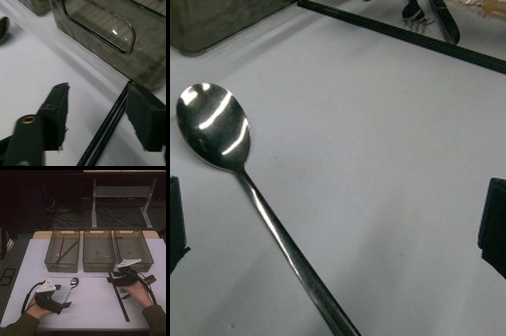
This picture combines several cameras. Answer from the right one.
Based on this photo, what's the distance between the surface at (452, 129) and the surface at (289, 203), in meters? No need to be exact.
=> 0.13 meters.
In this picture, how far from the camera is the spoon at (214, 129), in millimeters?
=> 153 millimeters.
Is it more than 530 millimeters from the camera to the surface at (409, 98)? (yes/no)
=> No.
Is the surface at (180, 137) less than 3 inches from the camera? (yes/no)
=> No.
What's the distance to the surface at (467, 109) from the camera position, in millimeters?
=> 232 millimeters.
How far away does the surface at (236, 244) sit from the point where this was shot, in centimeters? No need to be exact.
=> 13 centimeters.
